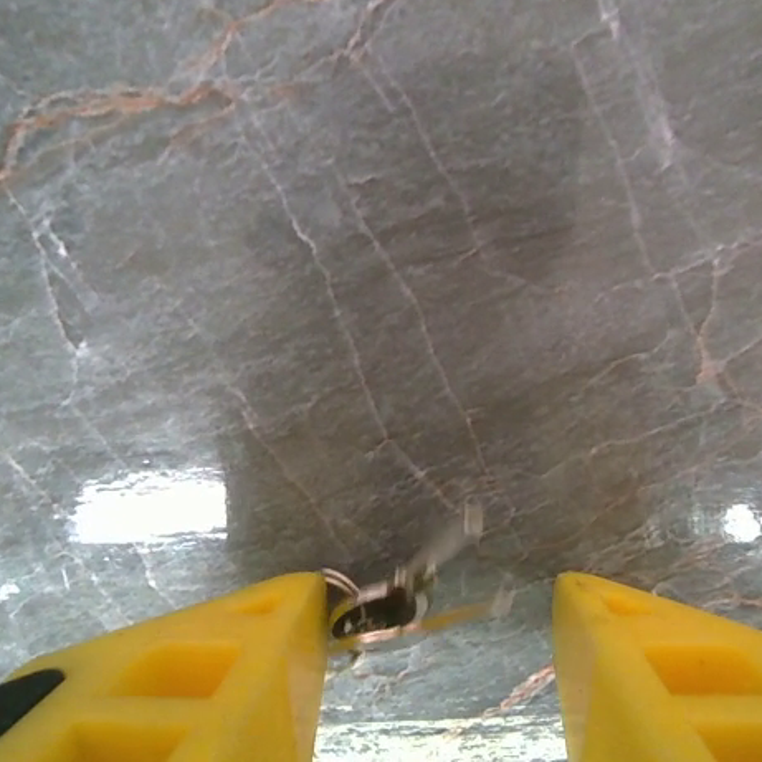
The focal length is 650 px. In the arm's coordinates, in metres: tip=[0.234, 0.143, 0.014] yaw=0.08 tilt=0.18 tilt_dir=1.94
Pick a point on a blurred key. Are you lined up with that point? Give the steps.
Blurred key: at (381, 610)
Spot straight below the gripper: (442, 595)
Offset right in the image ≈ -0.009 m
Offset up in the image ≈ -0.003 m
Image right, in the arm's axes = (cos(yaw), sin(yaw)) = (cos(0.08), sin(0.08)) = (0.997, 0.080)
Image up, in the arm's axes = (-sin(yaw), cos(yaw)) = (-0.080, 0.997)
Move = offset right · image right + offset up · image up = -0.009 · (0.997, 0.080) + (-0.003) · (-0.080, 0.997) = (-0.009, -0.004) m
New position = tip + move = (0.234, 0.143) + (-0.009, -0.004) = (0.225, 0.139) m
Length of the move = √((-0.009)² + (-0.004)²) = 0.010 m
Lined up (within 0.02 m)? 0.010 < 0.02, so yes
